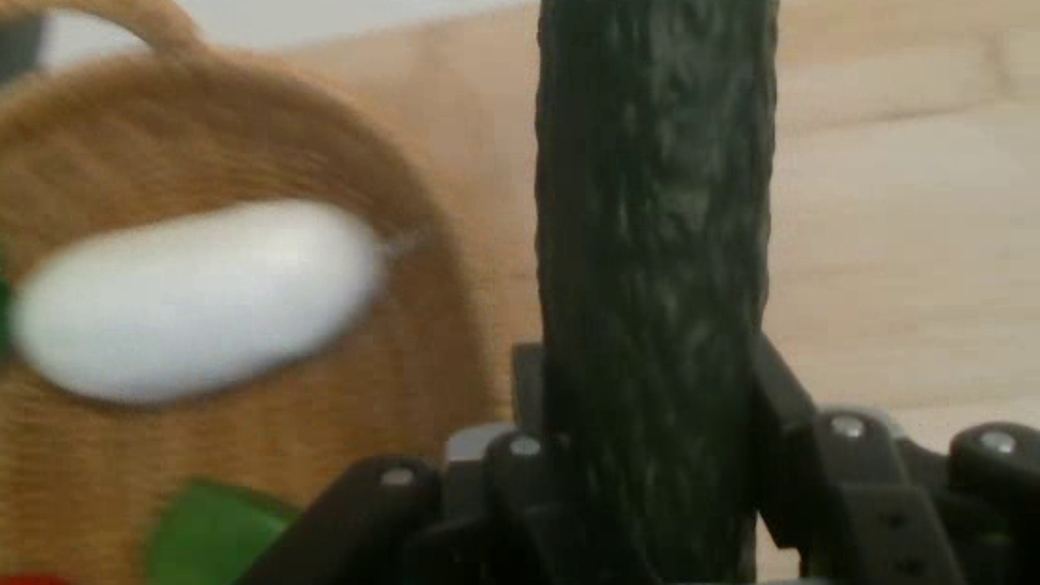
Not the length, the width: how wide is the radish seen at column 190, row 300?
A) 38.5 centimetres
B) 20.7 centimetres
C) 6.0 centimetres
D) 11.2 centimetres
C)
How long is the radish seen at column 190, row 300?
A) 13.2 centimetres
B) 1.8 centimetres
C) 6.8 centimetres
D) 3.5 centimetres
A)
Find the distance between the radish seen at column 190, row 300 and the basket seen at column 285, row 122.
A) 3.5 centimetres
B) 7.0 centimetres
C) 1.8 centimetres
B)
Who's farther from the camera here, the cucumber seen at column 662, row 178 or the basket seen at column 285, row 122?
A) the cucumber
B) the basket
B)
